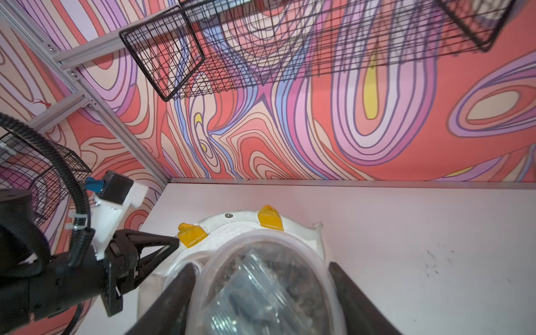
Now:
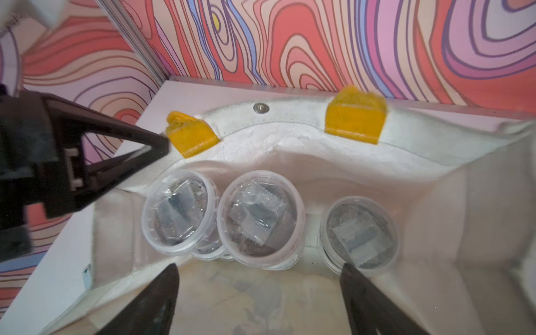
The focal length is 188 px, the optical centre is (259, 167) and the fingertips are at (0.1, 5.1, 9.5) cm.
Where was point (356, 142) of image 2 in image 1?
[275, 230]
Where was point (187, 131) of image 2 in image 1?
[189, 233]
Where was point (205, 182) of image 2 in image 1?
[198, 266]
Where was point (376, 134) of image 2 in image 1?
[281, 226]
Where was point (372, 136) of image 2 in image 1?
[280, 227]
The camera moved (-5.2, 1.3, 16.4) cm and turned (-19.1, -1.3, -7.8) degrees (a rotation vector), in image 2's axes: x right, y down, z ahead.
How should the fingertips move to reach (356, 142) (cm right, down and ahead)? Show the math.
Match in image 1: (275, 230)
Lens distortion: small
Corrected for the turn = (275, 230) rotated by (19.1, 1.3, 7.8) degrees = (274, 167)
Disparity in x = 274 − 356 = -82 px
Pixels from centre = 274 − 259 = 15 px
Depth = (focal length × move right − pixels from centre × move ahead) ÷ disparity = (188 × (-5.2) − 15 × 16.4) ÷ (-82) = (-977.6 − 246) ÷ (-82) = -1223.6 ÷ (-82) = 14.9 cm
Right of the camera ≈ 7.7 cm
Down from the camera ≈ -1.8 cm
Offset = (right, down, depth) − fingertips = (7.7, -1.8, 14.9) − (0.1, 5.1, 9.5) = (7.6, -6.9, 5.4) cm
Between the fingers? no
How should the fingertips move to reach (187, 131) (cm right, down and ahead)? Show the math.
Match in image 1: (189, 233)
Lens distortion: small, but non-square pixels can throw off triangulation
Depth ≈ 17.9 cm
Right of the camera ≈ -6.8 cm
Down from the camera ≈ -3.2 cm
Offset = (right, down, depth) − fingertips = (-6.8, -3.2, 17.9) − (0.1, 5.1, 9.5) = (-6.9, -8.3, 8.4) cm
Between the fingers? no
